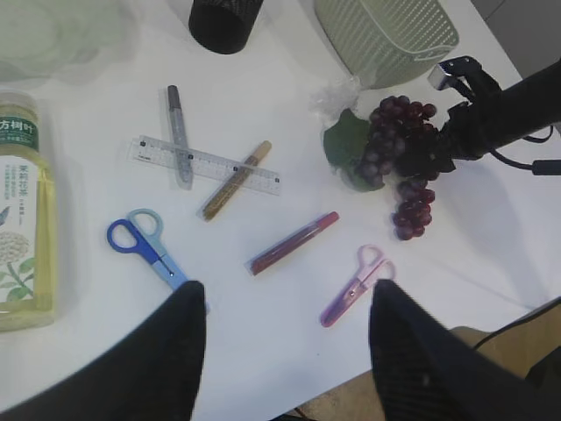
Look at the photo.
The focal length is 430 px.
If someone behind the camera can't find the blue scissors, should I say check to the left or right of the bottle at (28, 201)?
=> right
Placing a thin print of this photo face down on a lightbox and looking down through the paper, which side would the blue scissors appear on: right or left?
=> right
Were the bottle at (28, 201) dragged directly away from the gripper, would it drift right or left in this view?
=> left
